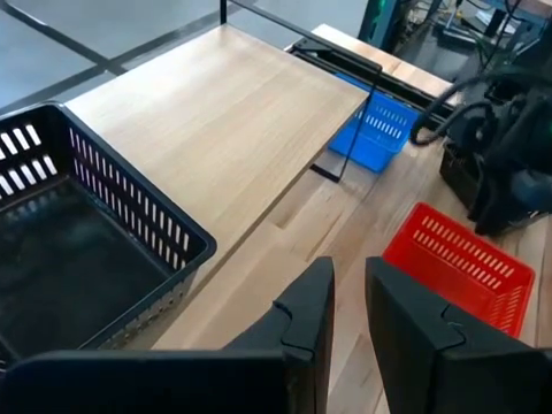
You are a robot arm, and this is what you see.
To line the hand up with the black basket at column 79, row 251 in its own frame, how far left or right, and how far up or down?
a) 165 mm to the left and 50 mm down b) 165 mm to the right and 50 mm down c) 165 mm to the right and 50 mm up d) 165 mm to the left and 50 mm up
a)
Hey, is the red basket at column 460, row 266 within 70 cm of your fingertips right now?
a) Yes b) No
a)
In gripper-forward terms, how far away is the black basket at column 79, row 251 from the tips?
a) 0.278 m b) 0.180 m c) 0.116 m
c)
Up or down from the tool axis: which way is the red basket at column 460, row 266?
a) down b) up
a)
